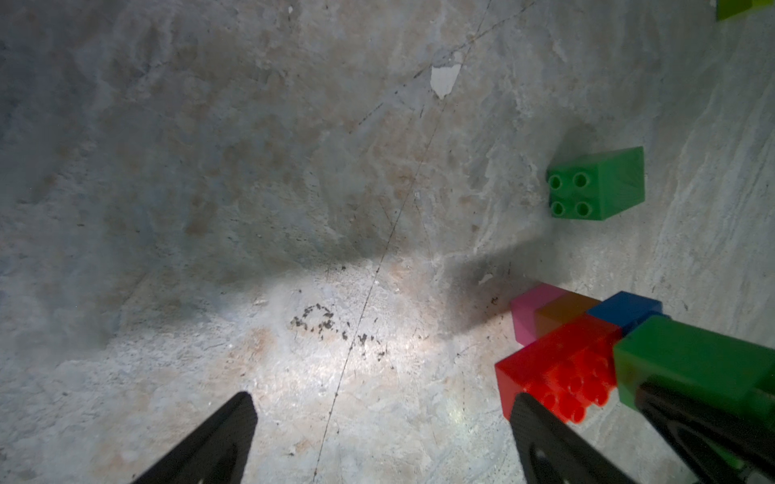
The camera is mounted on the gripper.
Compared with the right side of the image, does the left side show less or more of the long red studded plastic brick at pixel (561, 368)?
Answer: less
If a spotlight crossed the photo starting at the left edge, would it light the green brick at pixel (595, 185) after or before lighting the centre?
Answer: after
Would tapping the green brick at pixel (595, 185) from the right move it closer to the middle of the image?
Answer: yes
